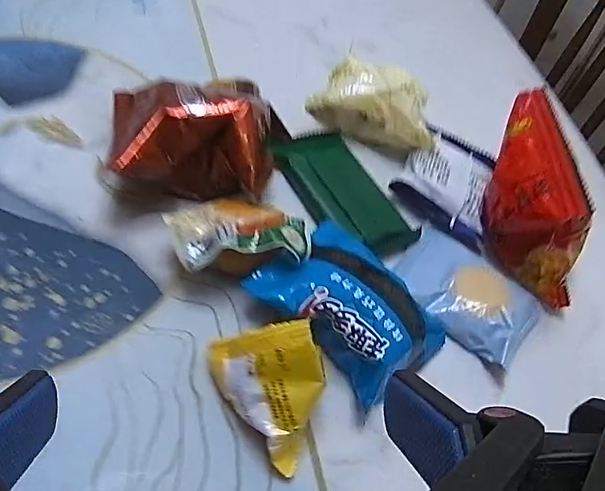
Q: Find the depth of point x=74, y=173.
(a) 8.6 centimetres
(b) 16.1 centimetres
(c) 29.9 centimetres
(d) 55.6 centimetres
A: c
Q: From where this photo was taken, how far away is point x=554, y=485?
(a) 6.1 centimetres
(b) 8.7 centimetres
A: b
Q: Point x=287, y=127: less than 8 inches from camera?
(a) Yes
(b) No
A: b
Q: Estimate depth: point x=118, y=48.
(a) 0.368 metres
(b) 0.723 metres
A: a
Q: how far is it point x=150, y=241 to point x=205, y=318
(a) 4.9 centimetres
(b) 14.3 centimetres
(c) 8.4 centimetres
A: a
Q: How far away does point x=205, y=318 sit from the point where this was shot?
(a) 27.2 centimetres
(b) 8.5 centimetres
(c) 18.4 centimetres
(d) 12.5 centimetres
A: a
